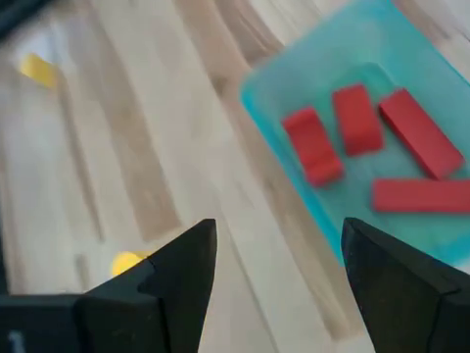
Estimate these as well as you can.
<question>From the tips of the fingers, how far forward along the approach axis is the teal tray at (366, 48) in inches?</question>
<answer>About 7.9 inches.</answer>
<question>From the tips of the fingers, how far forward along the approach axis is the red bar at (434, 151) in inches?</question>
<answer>About 5.2 inches.</answer>
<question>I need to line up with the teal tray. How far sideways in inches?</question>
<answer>Right 3.5 inches.</answer>
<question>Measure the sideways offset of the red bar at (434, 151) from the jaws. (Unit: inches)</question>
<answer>Right 5.0 inches.</answer>
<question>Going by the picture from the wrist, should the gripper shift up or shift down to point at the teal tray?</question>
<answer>Up.</answer>
